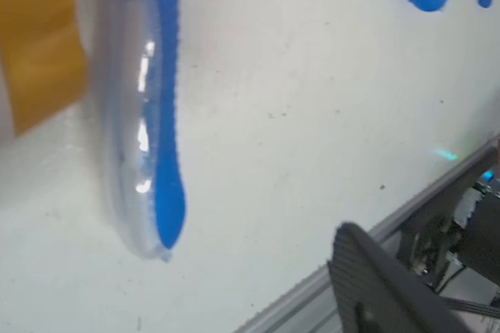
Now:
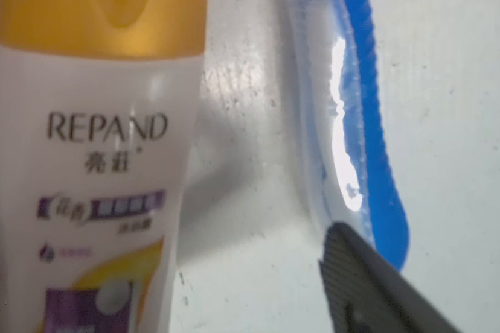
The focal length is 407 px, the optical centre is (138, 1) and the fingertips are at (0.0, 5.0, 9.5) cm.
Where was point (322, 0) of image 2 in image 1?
out of view
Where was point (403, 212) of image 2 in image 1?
[183, 192]
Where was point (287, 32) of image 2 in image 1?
[105, 23]
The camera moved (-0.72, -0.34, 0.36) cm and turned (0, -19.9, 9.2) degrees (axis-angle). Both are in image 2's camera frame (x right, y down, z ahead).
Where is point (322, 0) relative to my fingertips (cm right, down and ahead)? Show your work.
Same point in image 1: out of view, so can't triangulate
Depth ~ 9.9 cm
Right of the camera = (x - centre x) * depth / focal length = (322 - 138) * 9.9 / 407 = 4.5 cm
Down from the camera = (y - centre y) * depth / focal length = (0 - 1) * 9.9 / 407 = 0.0 cm
From the fingertips = (right, down, depth) - fingertips = (4.5, 0.0, 9.9) - (0.0, 5.0, 9.5) = (4.5, -5.0, 0.4) cm
If I closed now, would that point be between the fingertips? no
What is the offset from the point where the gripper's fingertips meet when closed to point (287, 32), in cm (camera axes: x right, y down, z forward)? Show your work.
Same point in image 1: (105, 23)
Lens distortion: small
Corrected for the turn = (105, 23) rotated by (0, 19.9, -9.2) degrees = (253, 17)
Shift in x = 253 - 287 = -34 px
Pixels from centre = 253 - 138 = 115 px
Depth = (focal length * move right - pixels from centre * move ahead) / shift = (407 * (-0.72) - 115 * 0.36) / (-34) = (-293.04 - 41.4) / (-34) = -334.44 / (-34) = 9.8 cm
Right of the camera = (x - centre x) * depth / focal length = (287 - 138) * 9.8 / 407 = 3.6 cm
Down from the camera = (y - centre y) * depth / focal length = (32 - 1) * 9.8 / 407 = 0.7 cm
From the fingertips = (right, down, depth) - fingertips = (3.6, 0.7, 9.8) - (0.0, 5.0, 9.5) = (3.6, -4.3, 0.3) cm
If I closed now, would that point be between the fingertips? no
